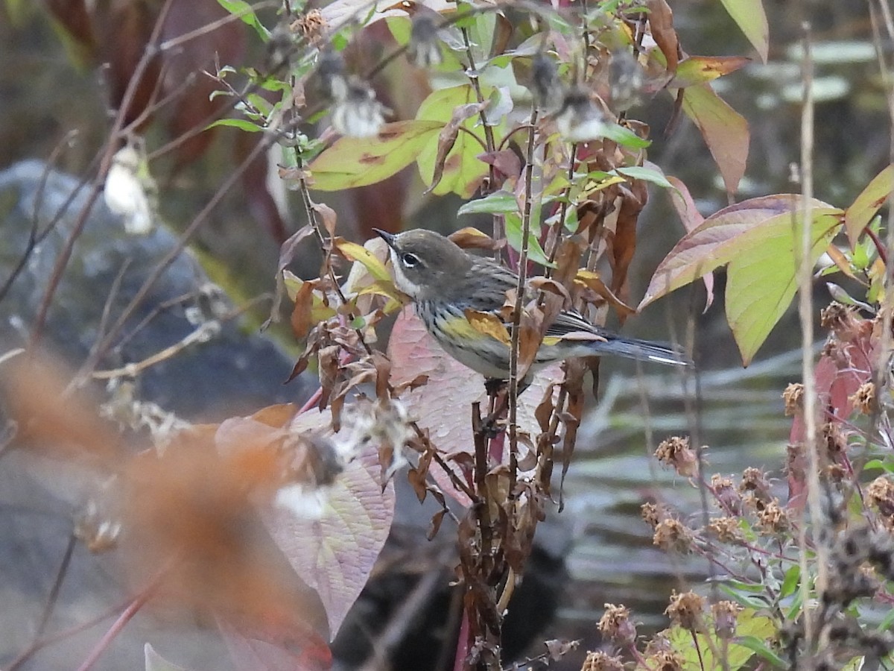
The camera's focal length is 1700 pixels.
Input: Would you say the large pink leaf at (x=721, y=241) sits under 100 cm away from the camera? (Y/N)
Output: Y.
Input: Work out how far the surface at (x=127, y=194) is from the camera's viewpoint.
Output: 62.0 cm.
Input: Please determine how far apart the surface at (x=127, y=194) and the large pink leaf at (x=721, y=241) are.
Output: 21.5 cm.
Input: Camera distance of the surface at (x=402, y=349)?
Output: 65.0 cm.
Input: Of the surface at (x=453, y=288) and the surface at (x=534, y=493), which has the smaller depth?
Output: The surface at (x=534, y=493).
